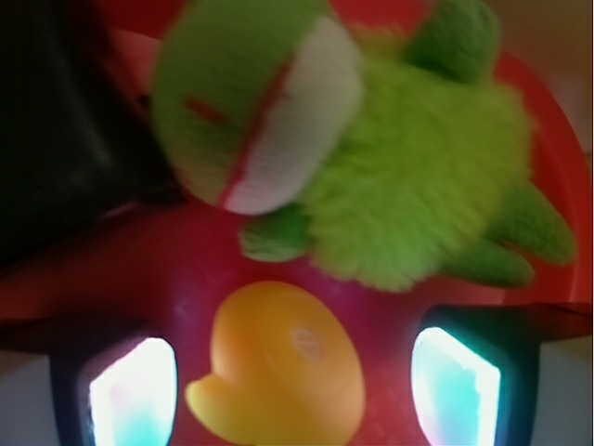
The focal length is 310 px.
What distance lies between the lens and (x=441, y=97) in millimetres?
45

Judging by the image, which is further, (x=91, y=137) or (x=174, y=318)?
(x=174, y=318)

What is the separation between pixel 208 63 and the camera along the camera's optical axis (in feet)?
0.12

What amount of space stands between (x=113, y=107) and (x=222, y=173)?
0.069ft

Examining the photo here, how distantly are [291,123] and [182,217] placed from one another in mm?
37

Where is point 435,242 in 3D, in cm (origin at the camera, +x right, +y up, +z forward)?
(2.5, -0.2, 4.9)

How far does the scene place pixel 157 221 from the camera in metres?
0.07

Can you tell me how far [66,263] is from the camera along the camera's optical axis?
61 millimetres

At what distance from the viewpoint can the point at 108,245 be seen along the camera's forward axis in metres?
0.06

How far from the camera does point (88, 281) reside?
6.3 centimetres

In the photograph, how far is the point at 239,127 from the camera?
39 mm

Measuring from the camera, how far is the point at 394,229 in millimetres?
48

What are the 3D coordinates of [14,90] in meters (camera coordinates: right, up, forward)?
(-0.040, 0.020, 0.041)

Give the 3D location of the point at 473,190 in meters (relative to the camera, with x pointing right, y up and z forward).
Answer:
(0.030, 0.006, 0.047)

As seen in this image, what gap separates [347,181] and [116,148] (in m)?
0.04

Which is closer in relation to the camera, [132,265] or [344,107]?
[344,107]

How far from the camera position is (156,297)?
0.07 m

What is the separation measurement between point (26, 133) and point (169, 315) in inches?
1.75

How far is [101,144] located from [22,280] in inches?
1.51

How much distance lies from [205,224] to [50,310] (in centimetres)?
3.8
